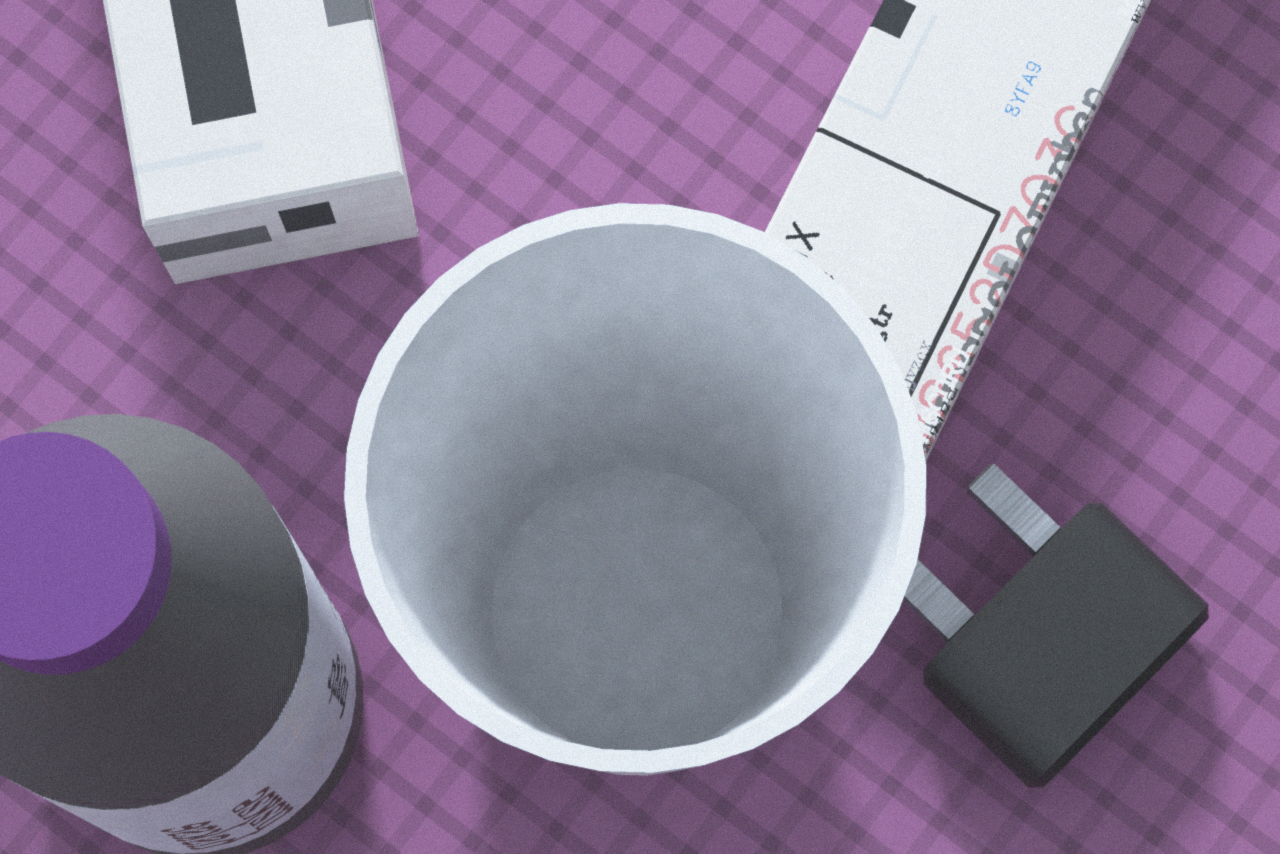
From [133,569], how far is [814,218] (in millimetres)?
169

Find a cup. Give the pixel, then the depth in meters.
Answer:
[635, 488], 0.527 meters

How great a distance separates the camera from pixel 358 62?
1.672 ft

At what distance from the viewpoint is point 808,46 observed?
1.805 feet

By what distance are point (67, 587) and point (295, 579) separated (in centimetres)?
5.1

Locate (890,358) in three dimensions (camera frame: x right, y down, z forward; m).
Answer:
(0.036, -0.010, 0.419)

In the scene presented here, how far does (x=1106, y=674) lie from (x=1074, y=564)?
0.78 inches

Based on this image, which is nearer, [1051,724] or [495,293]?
[495,293]

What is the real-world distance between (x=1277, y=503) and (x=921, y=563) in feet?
0.223

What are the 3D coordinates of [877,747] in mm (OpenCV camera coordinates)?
(42, 57, 520)

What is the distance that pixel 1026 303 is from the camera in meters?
0.539

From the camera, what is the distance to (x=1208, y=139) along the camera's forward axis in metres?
0.546

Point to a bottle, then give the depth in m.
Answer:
(164, 641), 0.398 m

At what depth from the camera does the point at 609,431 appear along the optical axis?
507mm

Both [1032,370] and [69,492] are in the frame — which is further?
[1032,370]

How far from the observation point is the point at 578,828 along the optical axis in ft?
1.696

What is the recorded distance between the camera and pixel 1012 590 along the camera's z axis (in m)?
0.507

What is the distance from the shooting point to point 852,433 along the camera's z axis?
0.443m

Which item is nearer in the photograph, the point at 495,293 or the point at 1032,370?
the point at 495,293
